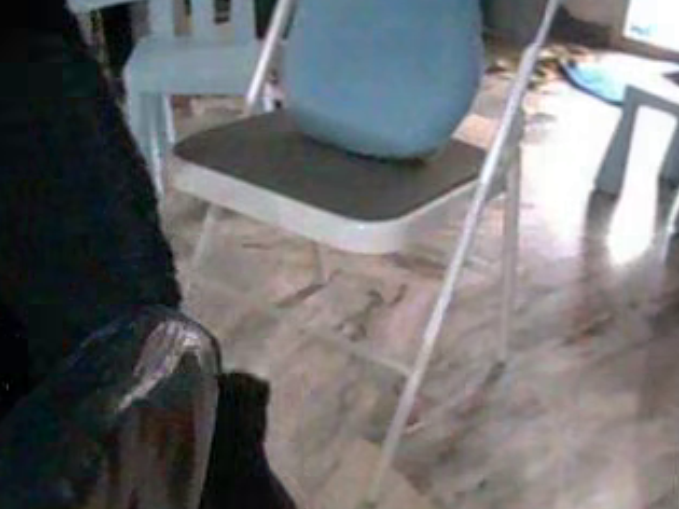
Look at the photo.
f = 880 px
**Question:** Camera-to-pixel column 522, row 42 range, in mm?
**Answer:** Approximately 1084 mm.

**Question:** camera to pixel column 565, row 447 distance pls
Measure in mm.
**Answer:** About 1235 mm.

**Question:** Pixel column 486, row 451 is further than pixel column 134, row 348 by how much, in mm?
**Answer:** Around 1135 mm deeper.

**Question:** Distance of pixel column 236, row 160 from the lens, in mm?
**Answer:** Somewhere near 1098 mm.

**Question:** Give me the direct distance from pixel column 522, row 42 to pixel column 3, row 231. Measure in mm.
**Answer:** They're about 1033 mm apart.

